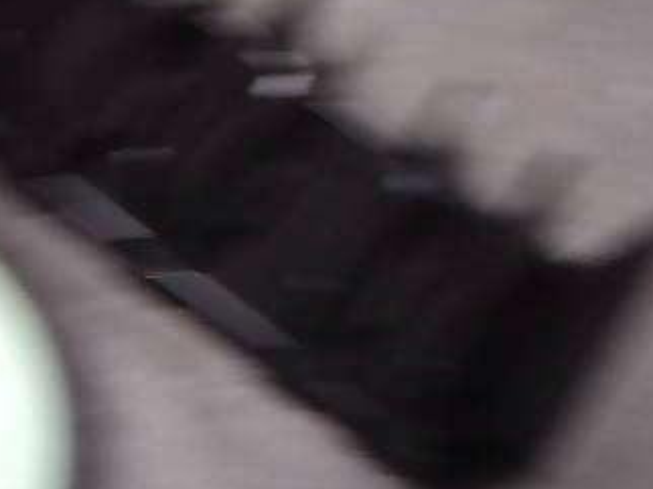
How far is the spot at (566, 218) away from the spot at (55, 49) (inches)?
9.2 inches
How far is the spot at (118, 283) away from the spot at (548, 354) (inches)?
6.5 inches
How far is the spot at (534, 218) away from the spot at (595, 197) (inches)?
1.4 inches
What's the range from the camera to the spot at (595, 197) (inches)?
About 17.2 inches.
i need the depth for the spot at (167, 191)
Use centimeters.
About 35.0 centimeters from the camera.
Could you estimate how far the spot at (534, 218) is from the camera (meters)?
0.424 meters.
